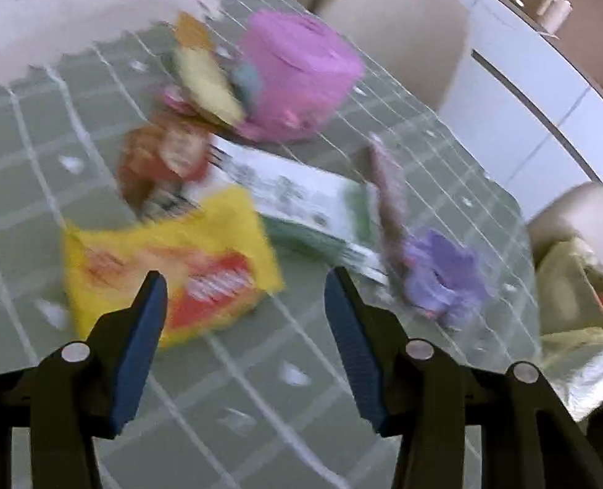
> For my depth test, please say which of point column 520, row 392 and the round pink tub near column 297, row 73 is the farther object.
round pink tub near column 297, row 73
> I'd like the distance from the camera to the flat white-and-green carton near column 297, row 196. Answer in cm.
24.9
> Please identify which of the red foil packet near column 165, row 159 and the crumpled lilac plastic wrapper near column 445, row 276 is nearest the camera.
red foil packet
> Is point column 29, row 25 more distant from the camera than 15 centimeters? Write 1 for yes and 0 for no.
1
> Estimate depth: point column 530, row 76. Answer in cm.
87.9
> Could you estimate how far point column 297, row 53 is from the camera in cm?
23.8
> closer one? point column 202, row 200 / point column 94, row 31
point column 202, row 200
